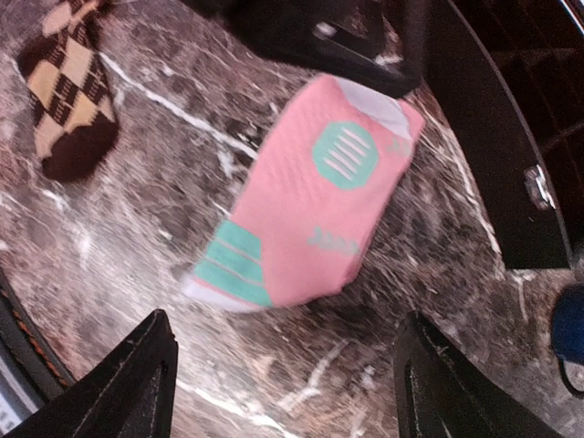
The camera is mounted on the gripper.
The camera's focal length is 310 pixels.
To separate the brown argyle sock at (61, 68) from the gripper, is it good advice to move the brown argyle sock at (61, 68) toward the camera image's left?
a) no
b) yes
-> b
On a mirror-reversed display of this view, which side of the brown argyle sock at (61, 68) would the pink sock at (290, 245) show up on, left or right?
a) left
b) right
-> a
